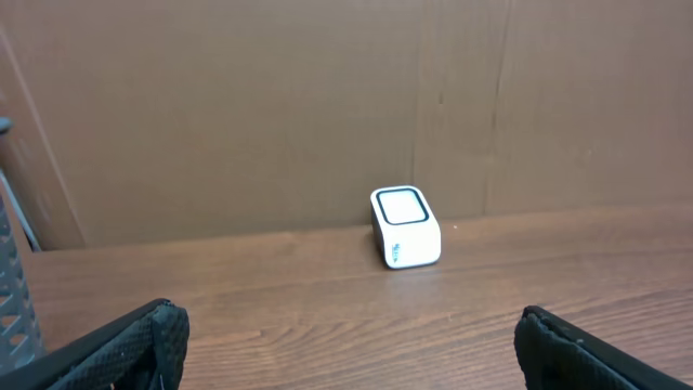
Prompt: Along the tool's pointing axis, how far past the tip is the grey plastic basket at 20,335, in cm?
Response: approximately 16.4cm

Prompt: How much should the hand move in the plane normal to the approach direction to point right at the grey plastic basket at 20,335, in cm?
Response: left: 30.6cm, then down: 18.9cm

